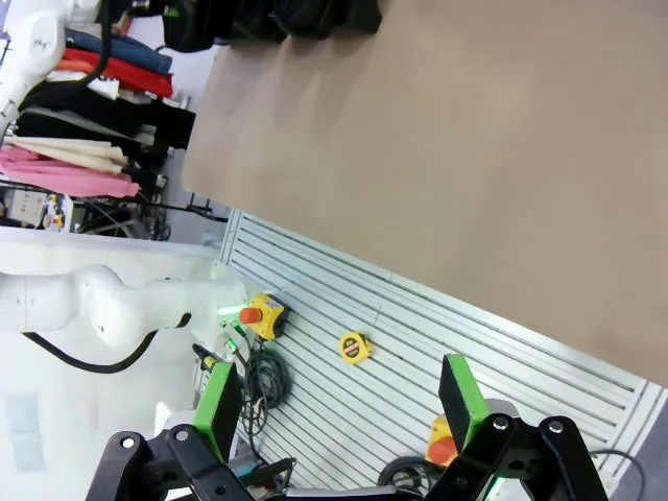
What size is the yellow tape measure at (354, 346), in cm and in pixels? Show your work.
Actual size ≈ 5.9 cm
Opposite edges: (348, 333), (361, 360)
Size in pixels = sqrt((361 - 348)^2 + (360 - 333)^2) = 30 px
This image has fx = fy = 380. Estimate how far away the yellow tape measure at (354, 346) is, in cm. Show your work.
Distance from the camera = focal length * actual size / size in pixels = 380 * 5.9 / 30 = 74.7 cm
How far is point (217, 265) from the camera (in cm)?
101.4
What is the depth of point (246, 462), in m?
0.899
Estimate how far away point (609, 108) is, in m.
0.347
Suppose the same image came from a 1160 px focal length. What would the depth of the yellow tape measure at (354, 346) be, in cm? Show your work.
Distance from the camera = focal length * actual size / size in pixels = 1160 * 5.9 / 30 = 228.1 cm
